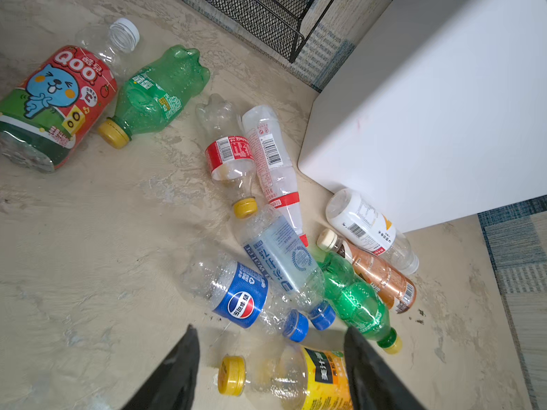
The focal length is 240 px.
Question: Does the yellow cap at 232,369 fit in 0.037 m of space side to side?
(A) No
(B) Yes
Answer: B

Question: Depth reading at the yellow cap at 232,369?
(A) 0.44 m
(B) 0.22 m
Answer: B

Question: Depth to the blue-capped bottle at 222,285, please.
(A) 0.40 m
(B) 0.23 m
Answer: B

